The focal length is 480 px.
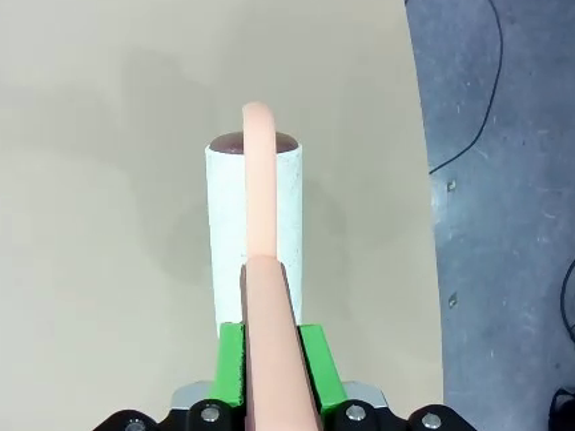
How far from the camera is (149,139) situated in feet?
0.967

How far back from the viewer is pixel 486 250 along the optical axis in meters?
1.330

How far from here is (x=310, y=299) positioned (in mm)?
329

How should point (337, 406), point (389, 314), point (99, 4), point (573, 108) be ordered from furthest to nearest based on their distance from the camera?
point (573, 108), point (389, 314), point (99, 4), point (337, 406)

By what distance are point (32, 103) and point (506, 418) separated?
1743mm

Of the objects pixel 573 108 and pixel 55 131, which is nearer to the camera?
pixel 55 131

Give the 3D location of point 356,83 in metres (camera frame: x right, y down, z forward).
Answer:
(0.043, -0.084, 0.297)

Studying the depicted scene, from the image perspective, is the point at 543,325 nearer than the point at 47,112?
No

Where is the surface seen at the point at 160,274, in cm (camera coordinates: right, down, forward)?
(-8.6, 4.0, 31.6)

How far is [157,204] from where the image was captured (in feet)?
1.001

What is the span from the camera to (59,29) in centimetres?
27.2

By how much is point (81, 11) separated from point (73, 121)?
7.2cm

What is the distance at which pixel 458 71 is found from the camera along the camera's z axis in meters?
1.199

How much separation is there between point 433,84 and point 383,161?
3.267 ft

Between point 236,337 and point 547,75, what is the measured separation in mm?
1390

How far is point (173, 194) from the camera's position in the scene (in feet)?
1.000

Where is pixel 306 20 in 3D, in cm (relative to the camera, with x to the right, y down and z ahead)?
(1.2, -12.2, 28.5)

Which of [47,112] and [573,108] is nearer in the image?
[47,112]

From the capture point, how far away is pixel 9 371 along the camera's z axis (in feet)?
1.069

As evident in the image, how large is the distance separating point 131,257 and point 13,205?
0.092 metres

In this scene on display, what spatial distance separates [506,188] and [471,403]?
73.8 cm

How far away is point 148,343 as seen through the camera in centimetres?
32.8

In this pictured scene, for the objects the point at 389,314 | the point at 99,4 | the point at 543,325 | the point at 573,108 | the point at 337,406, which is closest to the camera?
the point at 337,406
